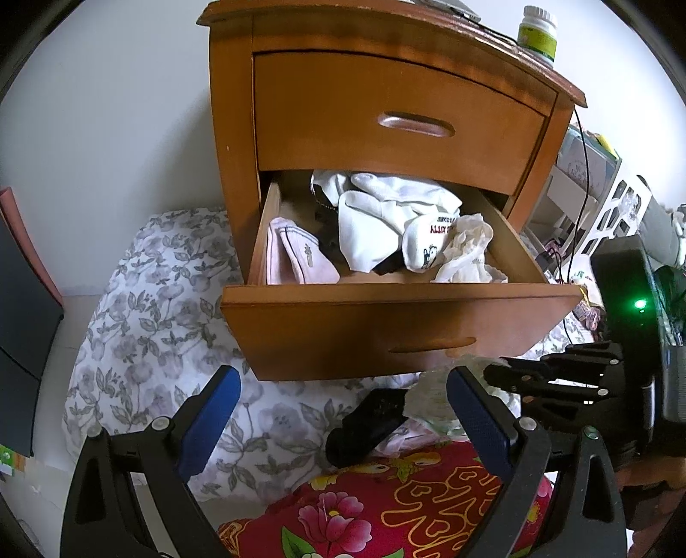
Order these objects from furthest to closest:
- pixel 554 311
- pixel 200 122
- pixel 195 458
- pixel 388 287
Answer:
pixel 200 122 > pixel 554 311 > pixel 388 287 > pixel 195 458

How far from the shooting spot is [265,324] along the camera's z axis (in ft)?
0.626

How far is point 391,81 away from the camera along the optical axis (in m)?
0.210

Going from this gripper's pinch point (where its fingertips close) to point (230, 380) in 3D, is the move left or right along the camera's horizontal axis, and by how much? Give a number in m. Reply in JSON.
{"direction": "left", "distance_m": 0.049}

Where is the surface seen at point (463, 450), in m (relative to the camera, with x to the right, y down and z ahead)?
(0.150, 0.192, 0.258)

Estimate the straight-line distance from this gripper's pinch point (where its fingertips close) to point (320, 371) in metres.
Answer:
0.145

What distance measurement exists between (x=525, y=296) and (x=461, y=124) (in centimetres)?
21.8

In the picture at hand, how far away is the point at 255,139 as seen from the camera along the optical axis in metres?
0.251

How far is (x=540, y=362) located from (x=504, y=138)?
291 millimetres

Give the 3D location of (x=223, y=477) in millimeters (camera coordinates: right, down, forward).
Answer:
(-175, 268, 290)

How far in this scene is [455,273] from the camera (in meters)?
0.300

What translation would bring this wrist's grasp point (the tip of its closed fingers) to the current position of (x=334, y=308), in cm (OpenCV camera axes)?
(-0.5, -2.5, 5.1)

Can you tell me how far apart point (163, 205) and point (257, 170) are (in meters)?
0.612

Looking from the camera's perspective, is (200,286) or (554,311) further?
(200,286)

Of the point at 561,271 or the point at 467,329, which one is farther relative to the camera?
the point at 561,271

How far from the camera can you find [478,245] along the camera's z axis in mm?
304

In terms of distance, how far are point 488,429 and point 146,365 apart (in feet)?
1.711

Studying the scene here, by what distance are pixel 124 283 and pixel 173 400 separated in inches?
13.79

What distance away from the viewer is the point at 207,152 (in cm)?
56.7

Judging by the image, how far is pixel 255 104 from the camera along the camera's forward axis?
21.9cm

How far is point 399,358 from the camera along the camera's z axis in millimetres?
262

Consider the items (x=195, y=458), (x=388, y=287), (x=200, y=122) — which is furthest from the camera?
(x=200, y=122)

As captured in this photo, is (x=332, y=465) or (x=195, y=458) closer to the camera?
(x=195, y=458)

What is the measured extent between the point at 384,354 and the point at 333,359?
50mm

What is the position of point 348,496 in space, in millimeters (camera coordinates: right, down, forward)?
(6, 184, 190)

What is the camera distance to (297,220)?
0.385 m

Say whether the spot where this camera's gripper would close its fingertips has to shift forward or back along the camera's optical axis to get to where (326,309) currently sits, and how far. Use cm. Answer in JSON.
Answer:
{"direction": "forward", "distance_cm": 5.1}
